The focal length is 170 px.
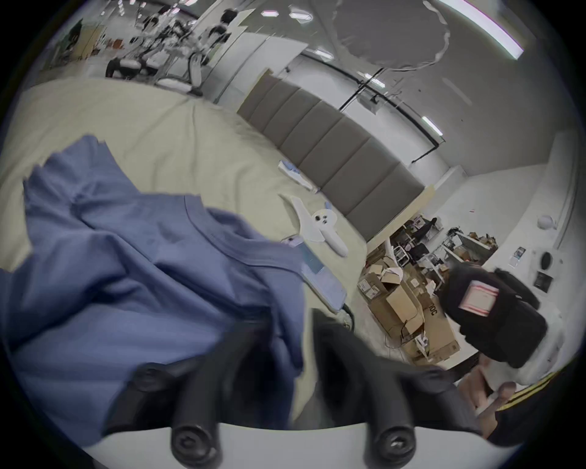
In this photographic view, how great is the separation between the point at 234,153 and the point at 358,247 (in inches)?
19.28

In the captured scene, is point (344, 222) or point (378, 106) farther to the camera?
point (378, 106)

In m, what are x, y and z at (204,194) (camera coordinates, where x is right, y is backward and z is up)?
(-0.135, -0.235, 0.061)

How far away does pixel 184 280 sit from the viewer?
0.343 ft

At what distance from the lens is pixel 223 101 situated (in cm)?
234.7

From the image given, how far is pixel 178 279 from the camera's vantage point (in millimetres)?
103

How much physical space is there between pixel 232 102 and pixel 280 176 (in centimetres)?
285.9

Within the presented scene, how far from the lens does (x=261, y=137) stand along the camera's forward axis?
2.530ft

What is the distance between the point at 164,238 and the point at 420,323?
272.1cm

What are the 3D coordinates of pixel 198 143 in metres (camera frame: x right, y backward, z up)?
(-0.218, -0.324, 0.210)

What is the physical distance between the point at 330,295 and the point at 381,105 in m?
7.58

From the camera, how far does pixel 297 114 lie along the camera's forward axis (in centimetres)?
73.5

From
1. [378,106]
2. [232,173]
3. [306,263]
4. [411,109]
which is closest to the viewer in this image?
[306,263]

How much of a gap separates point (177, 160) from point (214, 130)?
301 millimetres

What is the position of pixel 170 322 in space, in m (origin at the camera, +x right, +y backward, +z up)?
(-0.079, -0.083, -0.056)

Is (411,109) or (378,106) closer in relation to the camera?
(411,109)

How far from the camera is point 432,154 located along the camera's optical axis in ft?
14.72

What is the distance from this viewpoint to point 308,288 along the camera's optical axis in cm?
25.6

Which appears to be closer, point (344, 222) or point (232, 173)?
point (232, 173)

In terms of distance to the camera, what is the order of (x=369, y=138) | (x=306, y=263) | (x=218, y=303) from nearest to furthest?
(x=218, y=303) < (x=306, y=263) < (x=369, y=138)

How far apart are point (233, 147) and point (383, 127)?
6979mm

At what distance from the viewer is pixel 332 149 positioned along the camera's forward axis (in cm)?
69.9

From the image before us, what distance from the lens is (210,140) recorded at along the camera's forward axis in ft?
1.23
